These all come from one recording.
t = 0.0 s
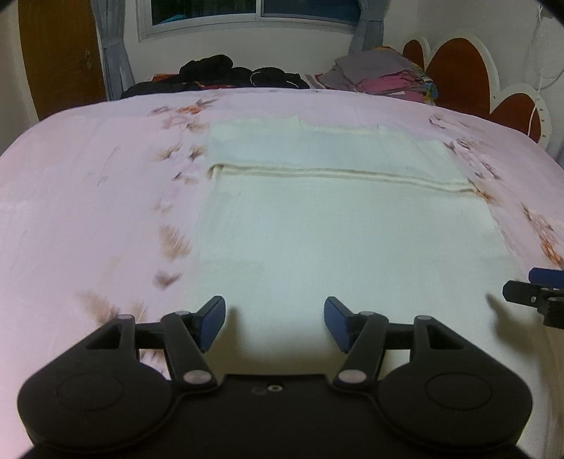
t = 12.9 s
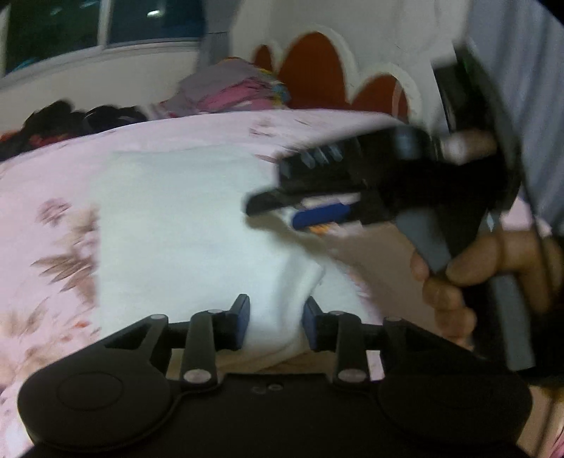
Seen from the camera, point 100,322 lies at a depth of 15.0 cm.
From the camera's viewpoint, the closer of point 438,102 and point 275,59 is point 438,102.
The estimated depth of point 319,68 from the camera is 119.7 cm.
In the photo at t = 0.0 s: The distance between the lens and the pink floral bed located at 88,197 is 25.8 cm.
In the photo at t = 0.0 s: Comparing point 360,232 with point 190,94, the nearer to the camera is point 360,232.
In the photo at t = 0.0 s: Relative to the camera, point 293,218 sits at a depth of 24.5 cm.
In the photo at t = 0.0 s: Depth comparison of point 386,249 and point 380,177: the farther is point 380,177.
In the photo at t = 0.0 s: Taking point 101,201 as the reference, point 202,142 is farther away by 8.7 cm.
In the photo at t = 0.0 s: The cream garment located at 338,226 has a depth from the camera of 24.2 cm.
